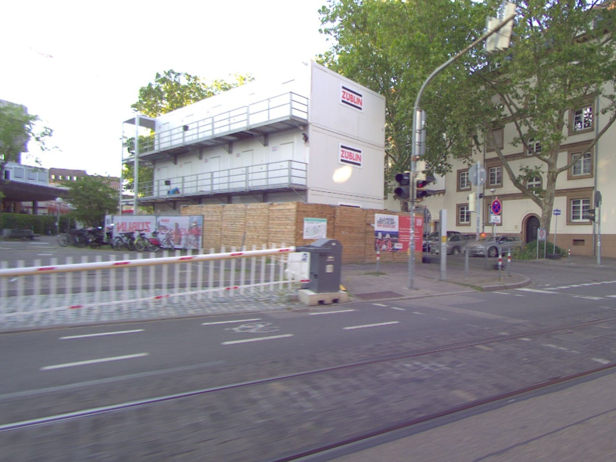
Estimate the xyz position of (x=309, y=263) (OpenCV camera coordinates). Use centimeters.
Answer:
(5, 74, 930)

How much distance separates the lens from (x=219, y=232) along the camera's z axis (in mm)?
20521

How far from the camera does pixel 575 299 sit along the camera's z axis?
29.1ft

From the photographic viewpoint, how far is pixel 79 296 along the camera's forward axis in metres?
9.02

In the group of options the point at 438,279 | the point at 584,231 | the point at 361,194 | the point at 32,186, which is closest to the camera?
the point at 438,279

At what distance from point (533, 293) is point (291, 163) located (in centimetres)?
1183

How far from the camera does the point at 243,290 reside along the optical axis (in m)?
9.89

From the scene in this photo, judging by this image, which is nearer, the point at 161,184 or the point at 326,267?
the point at 326,267

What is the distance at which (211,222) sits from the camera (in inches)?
830

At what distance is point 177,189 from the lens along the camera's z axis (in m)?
25.9

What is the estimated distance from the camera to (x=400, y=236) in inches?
783

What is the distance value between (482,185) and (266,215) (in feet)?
80.4

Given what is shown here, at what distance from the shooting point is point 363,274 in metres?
13.1

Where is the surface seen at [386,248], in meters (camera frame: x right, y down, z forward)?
(3.90, 0.86, 19.35)

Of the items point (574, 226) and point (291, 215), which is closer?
point (291, 215)

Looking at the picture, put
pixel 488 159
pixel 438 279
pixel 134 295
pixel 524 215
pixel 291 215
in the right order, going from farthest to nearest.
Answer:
pixel 488 159
pixel 524 215
pixel 291 215
pixel 438 279
pixel 134 295

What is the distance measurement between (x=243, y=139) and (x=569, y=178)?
913 inches

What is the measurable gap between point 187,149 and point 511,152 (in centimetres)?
2515

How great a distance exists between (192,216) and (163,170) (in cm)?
687

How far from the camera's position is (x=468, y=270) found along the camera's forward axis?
1203 cm

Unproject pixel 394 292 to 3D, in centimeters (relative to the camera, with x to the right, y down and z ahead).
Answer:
(230, 156, 1034)

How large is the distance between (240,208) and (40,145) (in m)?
24.1

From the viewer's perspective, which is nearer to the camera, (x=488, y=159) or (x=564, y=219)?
(x=564, y=219)
